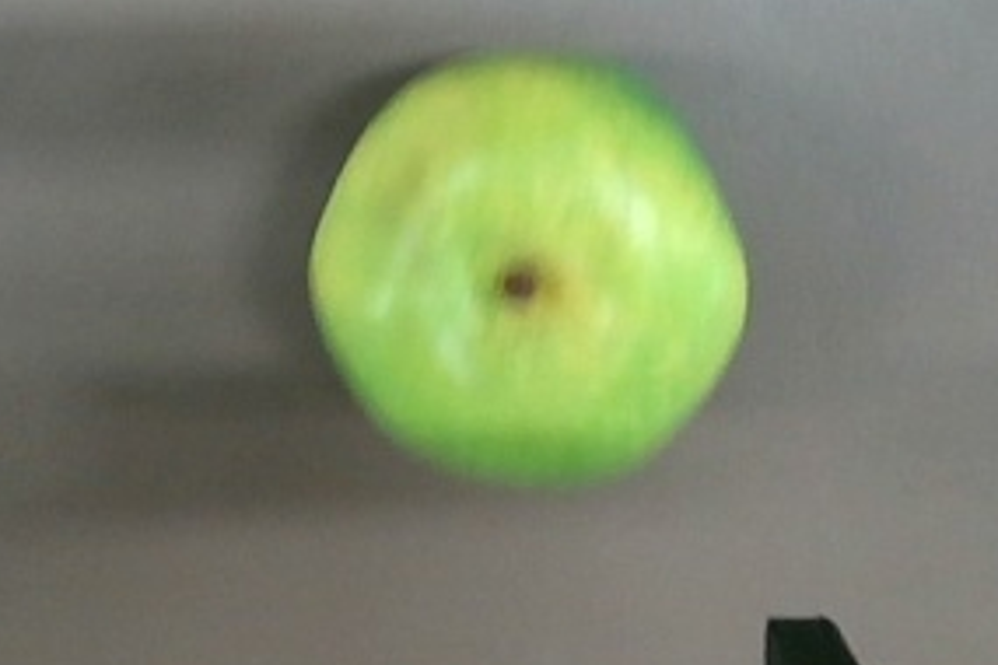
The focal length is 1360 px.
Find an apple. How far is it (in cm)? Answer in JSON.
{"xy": [530, 253], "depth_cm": 23.4}
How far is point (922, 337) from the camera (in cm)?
29.2
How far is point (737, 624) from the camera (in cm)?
30.2
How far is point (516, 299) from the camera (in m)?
0.235
